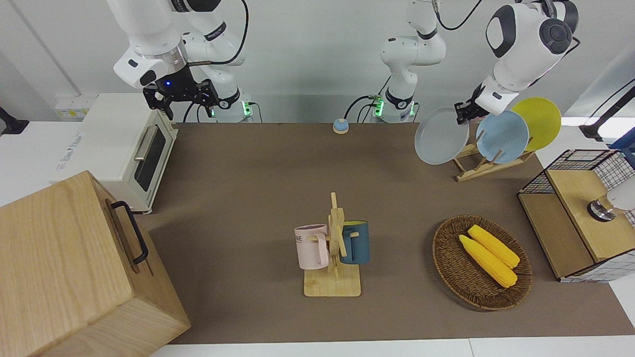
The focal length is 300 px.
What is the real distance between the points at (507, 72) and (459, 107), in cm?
16.7
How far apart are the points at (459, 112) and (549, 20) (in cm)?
28.0
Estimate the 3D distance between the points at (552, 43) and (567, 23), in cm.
12.7
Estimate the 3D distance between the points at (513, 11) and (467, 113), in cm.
27.7
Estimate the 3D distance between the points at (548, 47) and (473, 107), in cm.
24.6
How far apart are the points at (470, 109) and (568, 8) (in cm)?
27.8
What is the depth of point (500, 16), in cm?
65.6
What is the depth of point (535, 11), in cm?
62.7
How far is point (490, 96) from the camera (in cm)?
71.0
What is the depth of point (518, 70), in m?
0.64
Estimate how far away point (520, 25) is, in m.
0.63
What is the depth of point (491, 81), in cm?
71.2
